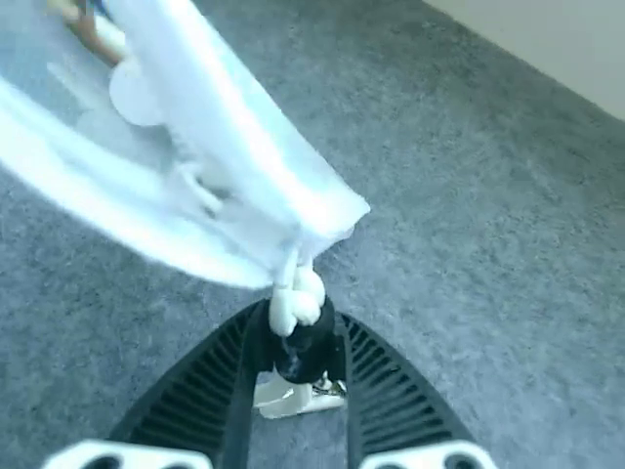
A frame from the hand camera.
- the surface at 287,234 z-depth (millimetres): 115
- 3D distance between the surface at 420,243 and the surface at 287,234 (millimetres): 163
- the surface at 420,243 camera distance (millimetres): 264
- more distant of the surface at 513,262 / the surface at 358,103: surface at 358,103
- camera-to-surface at 600,368 distance (millimetres): 239
- camera-to-surface at 574,117 distance (millimetres): 355
- 3D dist the surface at 358,103 to the surface at 513,262 (millimetres): 154
- estimated depth of the surface at 518,291 (millimetres): 256
